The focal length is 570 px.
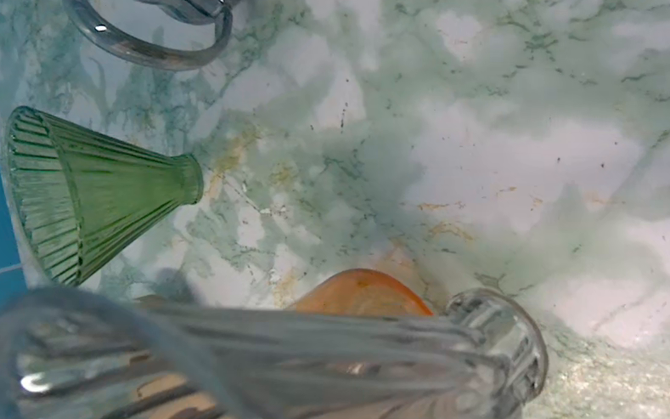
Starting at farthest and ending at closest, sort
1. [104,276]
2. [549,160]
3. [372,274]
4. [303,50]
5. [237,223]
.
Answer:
1. [104,276]
2. [237,223]
3. [303,50]
4. [372,274]
5. [549,160]

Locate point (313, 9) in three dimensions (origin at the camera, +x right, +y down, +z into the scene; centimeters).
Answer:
(-0.6, -9.0, 29.0)

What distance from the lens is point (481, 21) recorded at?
21.4 cm

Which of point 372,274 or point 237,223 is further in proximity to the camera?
point 237,223

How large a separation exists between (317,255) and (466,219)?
0.108 meters

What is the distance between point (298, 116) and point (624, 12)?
0.181 meters

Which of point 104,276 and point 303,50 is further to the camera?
point 104,276

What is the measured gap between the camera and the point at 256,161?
0.352 m

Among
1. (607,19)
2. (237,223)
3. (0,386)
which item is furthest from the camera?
(237,223)

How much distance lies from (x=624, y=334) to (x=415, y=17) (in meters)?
0.147

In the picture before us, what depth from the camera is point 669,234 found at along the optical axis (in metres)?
0.167

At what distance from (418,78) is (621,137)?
0.096m

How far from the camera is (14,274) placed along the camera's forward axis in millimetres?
809

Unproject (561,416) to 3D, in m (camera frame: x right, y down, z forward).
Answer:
(0.091, 0.079, 0.213)

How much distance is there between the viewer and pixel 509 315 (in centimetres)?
22.3

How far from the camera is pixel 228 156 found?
1.229 feet

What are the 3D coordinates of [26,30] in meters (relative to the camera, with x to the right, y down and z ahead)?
(-0.248, -0.144, 0.592)

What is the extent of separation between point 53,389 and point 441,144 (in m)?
0.166

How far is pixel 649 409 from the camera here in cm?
18.2

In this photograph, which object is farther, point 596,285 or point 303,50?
point 303,50

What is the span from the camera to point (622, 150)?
176mm

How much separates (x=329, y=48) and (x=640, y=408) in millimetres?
206

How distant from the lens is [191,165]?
0.404 m
